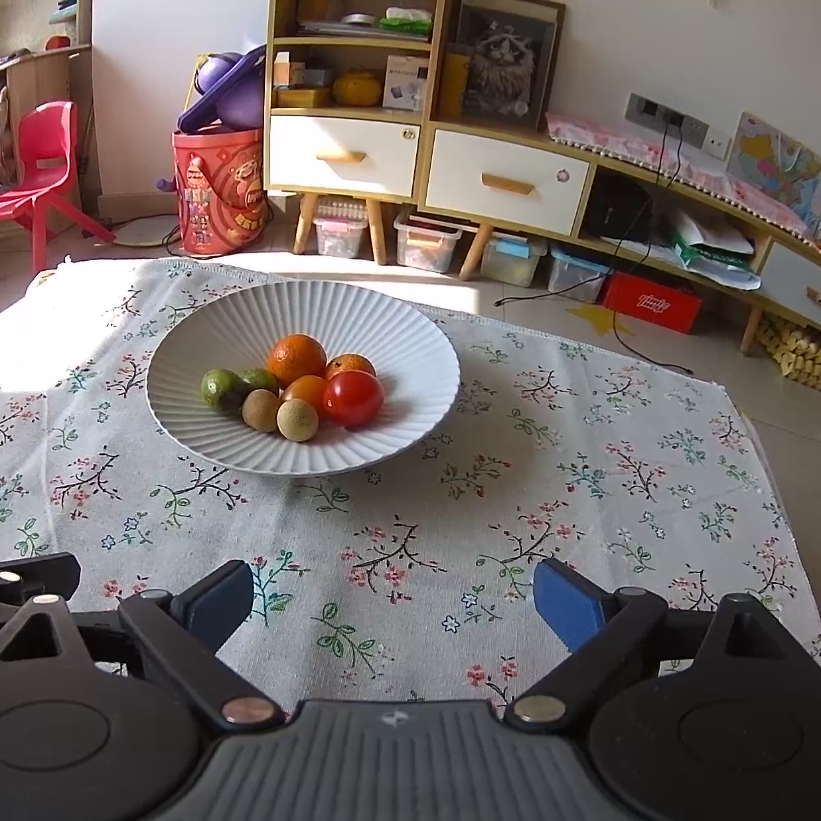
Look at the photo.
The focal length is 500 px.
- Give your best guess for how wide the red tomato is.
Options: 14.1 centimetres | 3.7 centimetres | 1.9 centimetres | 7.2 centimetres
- 3.7 centimetres
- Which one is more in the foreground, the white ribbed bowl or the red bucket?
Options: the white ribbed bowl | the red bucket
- the white ribbed bowl
